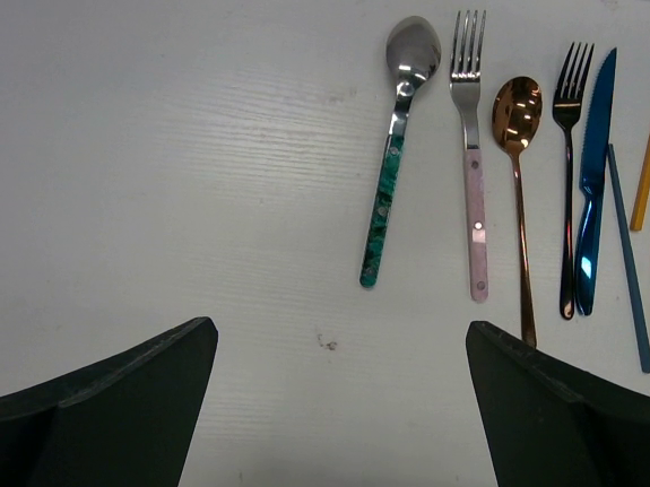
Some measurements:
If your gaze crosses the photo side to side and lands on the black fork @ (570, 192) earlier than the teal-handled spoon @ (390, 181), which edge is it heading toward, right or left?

Left

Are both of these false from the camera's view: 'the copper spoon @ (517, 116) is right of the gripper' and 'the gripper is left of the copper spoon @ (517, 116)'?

No

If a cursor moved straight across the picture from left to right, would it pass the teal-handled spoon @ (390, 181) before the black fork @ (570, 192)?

Yes

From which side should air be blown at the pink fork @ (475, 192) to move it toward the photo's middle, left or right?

Right

